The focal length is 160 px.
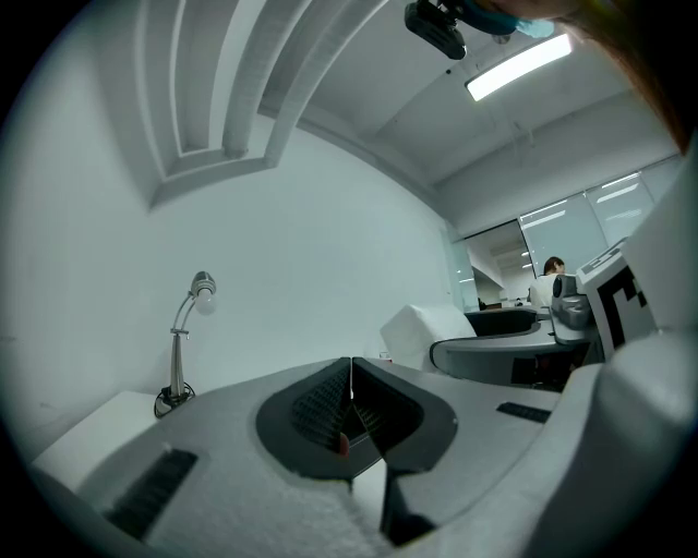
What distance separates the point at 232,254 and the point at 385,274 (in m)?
0.880

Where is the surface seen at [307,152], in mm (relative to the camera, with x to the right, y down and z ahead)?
(-295, -880, 961)

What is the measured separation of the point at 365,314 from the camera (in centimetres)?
91.1

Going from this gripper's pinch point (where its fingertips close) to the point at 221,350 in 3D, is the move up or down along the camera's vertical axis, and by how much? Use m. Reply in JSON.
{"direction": "down", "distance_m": 0.214}

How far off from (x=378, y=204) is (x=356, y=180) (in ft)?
0.867

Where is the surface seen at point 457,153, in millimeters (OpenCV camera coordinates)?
(1830, -2126, 2087)

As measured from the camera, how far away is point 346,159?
1183 millimetres

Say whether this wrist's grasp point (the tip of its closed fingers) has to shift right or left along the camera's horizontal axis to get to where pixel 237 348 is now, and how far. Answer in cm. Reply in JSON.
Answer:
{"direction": "left", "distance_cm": 43.1}

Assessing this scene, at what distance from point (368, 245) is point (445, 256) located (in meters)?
1.301

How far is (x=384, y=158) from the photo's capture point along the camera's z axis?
6.106 feet

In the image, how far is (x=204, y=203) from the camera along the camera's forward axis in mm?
551

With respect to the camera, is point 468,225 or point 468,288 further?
point 468,225

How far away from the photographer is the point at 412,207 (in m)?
1.624

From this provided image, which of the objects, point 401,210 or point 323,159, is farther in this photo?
point 401,210

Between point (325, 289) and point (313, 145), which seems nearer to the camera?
point (325, 289)

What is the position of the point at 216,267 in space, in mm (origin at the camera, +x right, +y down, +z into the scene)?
(-525, -42, 546)

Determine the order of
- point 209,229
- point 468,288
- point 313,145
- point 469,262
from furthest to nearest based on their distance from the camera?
point 469,262
point 468,288
point 313,145
point 209,229

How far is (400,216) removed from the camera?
1.413 meters

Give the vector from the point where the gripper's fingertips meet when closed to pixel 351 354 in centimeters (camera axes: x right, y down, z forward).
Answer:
(0.4, 34.0, 68.7)

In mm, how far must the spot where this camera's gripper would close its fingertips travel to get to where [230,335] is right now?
635

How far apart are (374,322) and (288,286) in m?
0.525

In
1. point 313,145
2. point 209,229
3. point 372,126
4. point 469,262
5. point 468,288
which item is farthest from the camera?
point 469,262

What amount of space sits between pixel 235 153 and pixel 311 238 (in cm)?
64.0

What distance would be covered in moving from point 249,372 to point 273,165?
40.92 inches

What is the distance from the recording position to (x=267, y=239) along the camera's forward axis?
2.280ft

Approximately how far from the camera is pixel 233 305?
55.6 cm

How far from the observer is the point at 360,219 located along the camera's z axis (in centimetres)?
108.1
